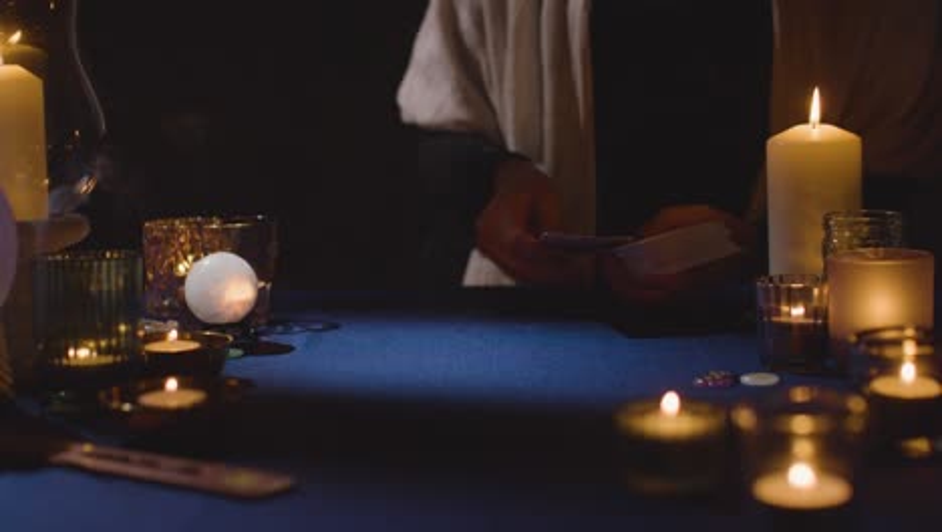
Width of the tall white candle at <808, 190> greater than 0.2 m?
No

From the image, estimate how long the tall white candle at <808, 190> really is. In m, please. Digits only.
0.13

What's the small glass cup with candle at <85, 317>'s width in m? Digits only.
0.06

